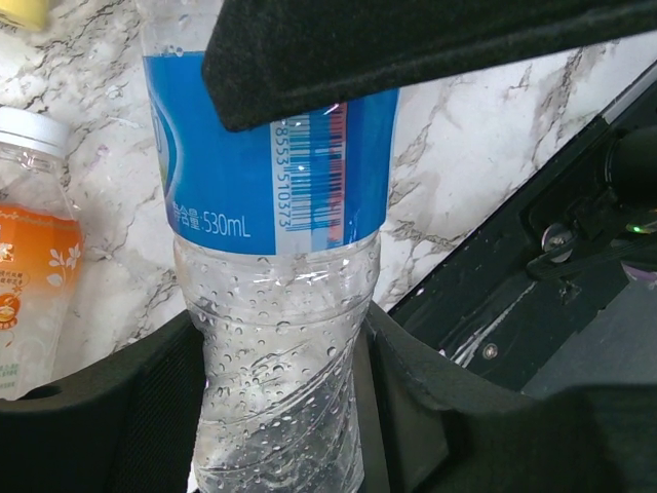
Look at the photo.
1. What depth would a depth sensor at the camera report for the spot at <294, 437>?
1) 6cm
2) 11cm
2
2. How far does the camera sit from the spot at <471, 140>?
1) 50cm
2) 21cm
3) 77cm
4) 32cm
4
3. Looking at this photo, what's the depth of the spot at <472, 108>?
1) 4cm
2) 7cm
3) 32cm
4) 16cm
3
